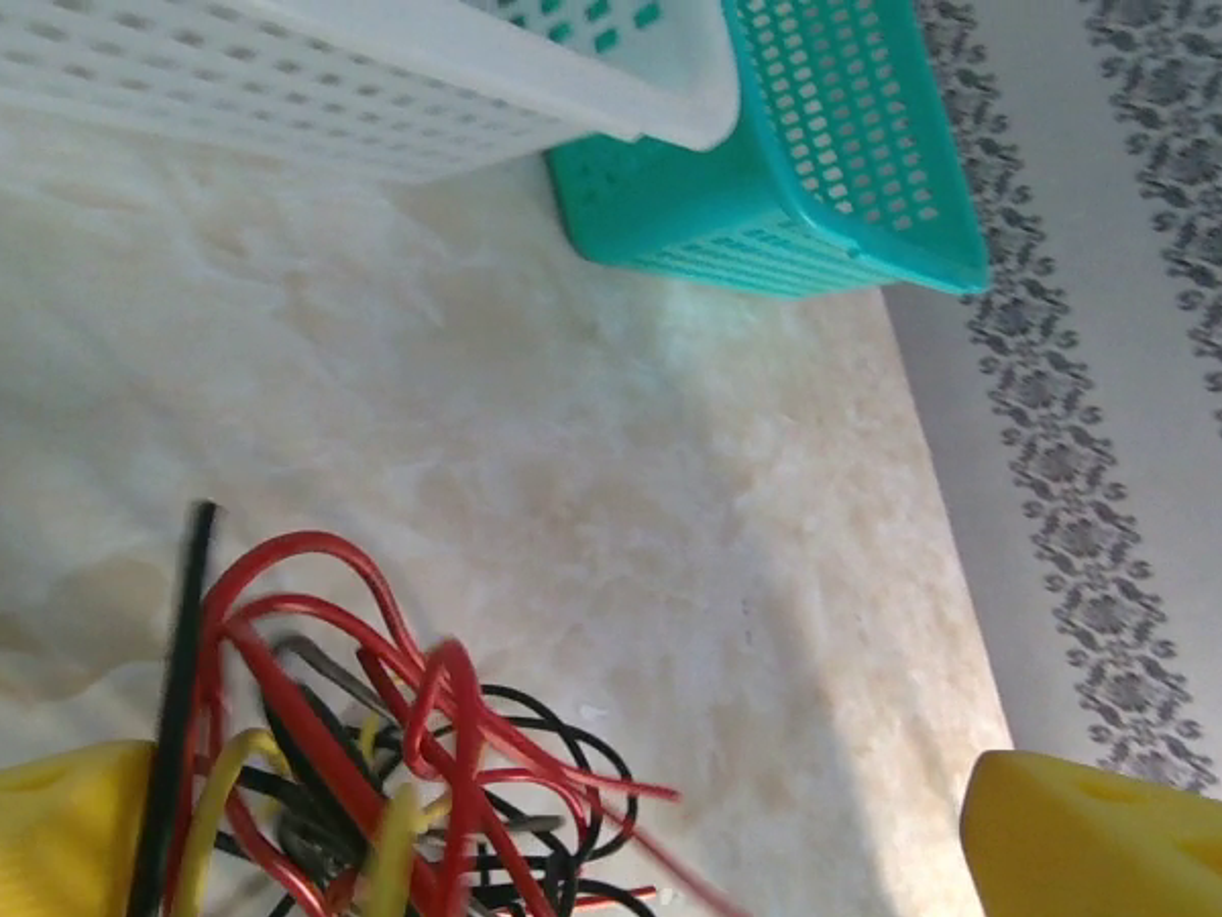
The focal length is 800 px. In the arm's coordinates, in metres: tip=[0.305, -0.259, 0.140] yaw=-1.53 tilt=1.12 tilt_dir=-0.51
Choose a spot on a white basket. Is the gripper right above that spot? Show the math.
White basket: at (396, 90)
Where the gripper would land: (361, 799)
Gap right in the image ≈ -0.005 m, ignoring height (the point only appears right of the landing spot because of the viewpoint)
Gap up in the image ≈ 0.154 m
Image right, in the arm's axes = (cos(yaw), sin(yaw)) = (cos(-1.53), sin(-1.53)) = (0.041, -0.999)
Image up, in the arm's axes = (-sin(yaw), cos(yaw)) = (0.999, 0.041)
Move = gap right · image right + gap up · image up = -0.005 · (0.041, -0.999) + 0.154 · (0.999, 0.041) = (0.154, 0.011) m
New position = tip + move = (0.305, -0.259) + (0.154, 0.011) = (0.459, -0.248) m
Distance to move = √(0.154² + 0.011²) = 0.154 m
Lined up (within 0.02 m)? 0.154 ≥ 0.02, so no
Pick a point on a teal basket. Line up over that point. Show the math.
Teal basket: at (793, 225)
Where the gripper would land: (361, 799)
Gap right in the image ≈ 0.127 m
Gap up in the image ≈ 0.182 m
Image right, in the arm's axes = (cos(yaw), sin(yaw)) = (cos(-1.53), sin(-1.53)) = (0.041, -0.999)
Image up, in the arm's axes = (-sin(yaw), cos(yaw)) = (0.999, 0.041)
Move = gap right · image right + gap up · image up = 0.127 · (0.041, -0.999) + 0.182 · (0.999, 0.041) = (0.187, -0.119) m
New position = tip + move = (0.305, -0.259) + (0.187, -0.119) = (0.492, -0.378) m
Distance to move = √(0.187² + (-0.119)²) = 0.222 m
Already lined up (within 0.02 m)? 0.222 ≥ 0.02, so no
